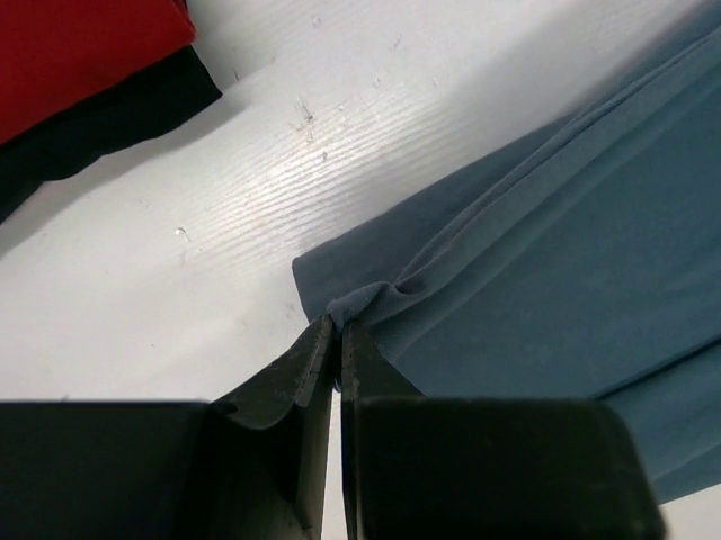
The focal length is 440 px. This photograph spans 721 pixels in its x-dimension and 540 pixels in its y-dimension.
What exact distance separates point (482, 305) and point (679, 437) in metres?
0.149

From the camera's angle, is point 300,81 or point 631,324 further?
point 631,324

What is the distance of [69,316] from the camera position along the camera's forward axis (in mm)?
261

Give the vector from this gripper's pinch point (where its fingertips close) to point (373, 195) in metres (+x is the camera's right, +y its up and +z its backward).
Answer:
(0.015, 0.062, -0.094)

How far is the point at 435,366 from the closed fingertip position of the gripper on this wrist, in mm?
118

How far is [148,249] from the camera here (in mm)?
252

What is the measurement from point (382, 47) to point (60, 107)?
15.1cm

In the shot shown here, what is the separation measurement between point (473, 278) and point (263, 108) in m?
0.144

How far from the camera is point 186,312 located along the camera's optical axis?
25.9 cm

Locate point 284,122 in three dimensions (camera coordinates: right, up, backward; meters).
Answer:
(-0.038, 0.084, -0.236)

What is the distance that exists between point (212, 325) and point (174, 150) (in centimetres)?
10.2

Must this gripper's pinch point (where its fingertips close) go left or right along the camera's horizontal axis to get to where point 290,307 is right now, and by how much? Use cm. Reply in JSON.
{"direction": "left", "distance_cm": 3.3}

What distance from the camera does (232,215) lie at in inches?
9.73

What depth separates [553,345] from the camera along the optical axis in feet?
0.835

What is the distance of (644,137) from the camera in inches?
8.89

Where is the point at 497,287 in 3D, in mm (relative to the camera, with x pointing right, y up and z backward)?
(77, -6, -241)

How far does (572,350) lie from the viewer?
0.840ft

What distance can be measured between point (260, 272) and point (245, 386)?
0.169 meters

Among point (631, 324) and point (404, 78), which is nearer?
point (404, 78)

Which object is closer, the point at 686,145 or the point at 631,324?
the point at 686,145

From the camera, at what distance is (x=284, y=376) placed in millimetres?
94

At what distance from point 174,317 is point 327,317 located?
0.505 feet

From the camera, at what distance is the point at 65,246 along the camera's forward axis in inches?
9.95

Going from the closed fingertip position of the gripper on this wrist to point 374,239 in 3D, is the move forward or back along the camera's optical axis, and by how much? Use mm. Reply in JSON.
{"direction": "forward", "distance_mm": 95}

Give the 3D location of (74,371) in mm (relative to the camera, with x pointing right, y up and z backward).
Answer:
(-173, -58, -268)
